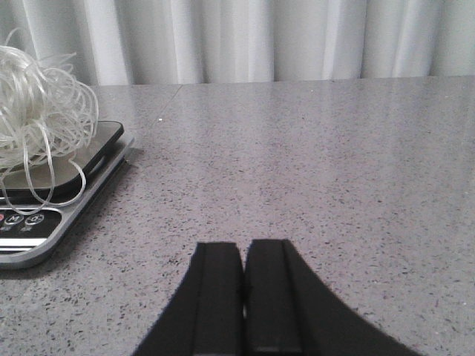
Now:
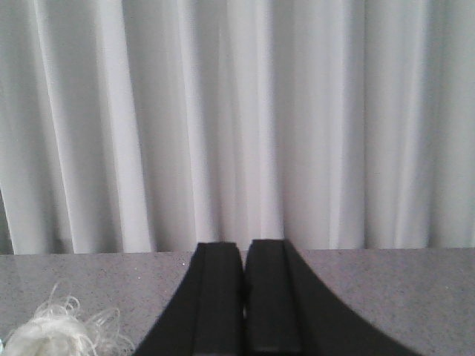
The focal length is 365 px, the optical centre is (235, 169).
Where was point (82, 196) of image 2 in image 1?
[46, 22]
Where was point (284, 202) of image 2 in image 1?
[275, 28]
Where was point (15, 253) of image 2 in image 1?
out of view
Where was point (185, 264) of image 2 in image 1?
[165, 93]
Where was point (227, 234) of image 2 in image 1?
[212, 71]
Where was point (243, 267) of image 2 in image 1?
on the gripper
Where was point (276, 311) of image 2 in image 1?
on the gripper
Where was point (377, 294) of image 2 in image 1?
[372, 104]
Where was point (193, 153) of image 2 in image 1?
out of view
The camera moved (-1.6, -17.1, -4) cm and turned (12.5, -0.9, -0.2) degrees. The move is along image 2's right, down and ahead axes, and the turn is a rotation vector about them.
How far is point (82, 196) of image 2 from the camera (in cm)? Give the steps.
Same point in image 1: (46, 22)
Lens distortion: small
Without the rotation = (46, 22) rotated by (-12.5, 0.9, 0.2) degrees = (65, 108)
Parallax in y = 108 − 196 = -88 px
Pixels from centre = 108 − 169 = -61 px
Depth = (focal length × move down − pixels from centre × move ahead) / parallax = (365 × (-17.1) − (-61) × (-4)) / (-88) = (-6241.5 − 244) / (-88) = -6485.5 / (-88) = 73.7 cm
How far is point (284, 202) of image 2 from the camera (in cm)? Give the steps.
Same point in image 1: (275, 28)
Lens distortion: small
Without the rotation = (275, 28) rotated by (-12.5, 0.9, 0.2) degrees = (279, 114)
Parallax in y = 114 − 202 = -88 px
Pixels from centre = 114 − 169 = -55 px
Depth = (focal length × move down − pixels from centre × move ahead) / parallax = (365 × (-17.1) − (-55) × (-4)) / (-88) = (-6241.5 − 220) / (-88) = -6461.5 / (-88) = 73.4 cm
